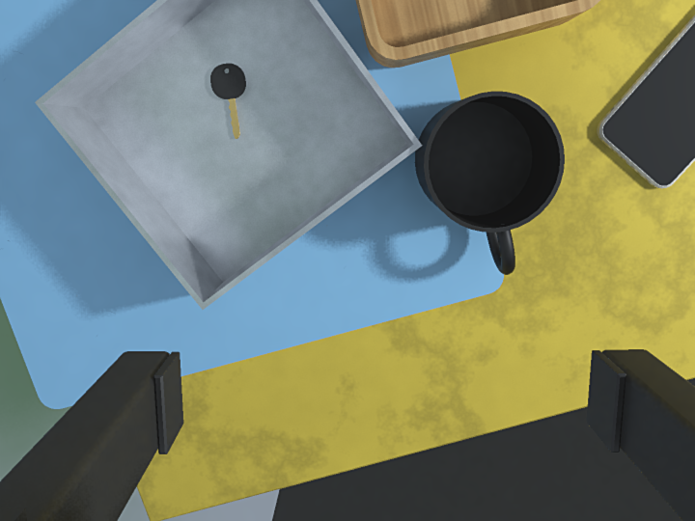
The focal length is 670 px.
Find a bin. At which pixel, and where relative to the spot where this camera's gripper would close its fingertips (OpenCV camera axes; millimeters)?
[190,144], offset (-128, -119, 343)

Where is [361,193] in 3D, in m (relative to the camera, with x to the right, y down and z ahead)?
(0.011, -0.052, 0.514)

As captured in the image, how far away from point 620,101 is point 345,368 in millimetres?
291

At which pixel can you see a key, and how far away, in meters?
(229, 89), 0.495 meters

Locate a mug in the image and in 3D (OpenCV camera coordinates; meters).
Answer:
(491,166), at (0.109, -0.071, 0.504)

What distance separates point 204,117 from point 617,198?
0.320 meters

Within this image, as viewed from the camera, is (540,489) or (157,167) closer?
(157,167)

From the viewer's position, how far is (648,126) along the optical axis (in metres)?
0.492

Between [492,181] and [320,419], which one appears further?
[320,419]

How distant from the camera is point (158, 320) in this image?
536 mm

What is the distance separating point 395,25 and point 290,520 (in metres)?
0.708

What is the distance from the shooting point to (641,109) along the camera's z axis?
490 mm

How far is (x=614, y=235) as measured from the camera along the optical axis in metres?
0.515

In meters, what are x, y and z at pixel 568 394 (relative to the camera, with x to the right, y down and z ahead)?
(0.178, 0.108, 0.539)

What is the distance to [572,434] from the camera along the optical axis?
0.935 meters

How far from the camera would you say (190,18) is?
487 millimetres

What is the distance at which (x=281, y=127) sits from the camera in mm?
503

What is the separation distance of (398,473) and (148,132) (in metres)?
0.660

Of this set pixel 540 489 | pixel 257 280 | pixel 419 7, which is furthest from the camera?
pixel 540 489

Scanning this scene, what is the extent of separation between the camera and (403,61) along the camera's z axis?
45.7cm
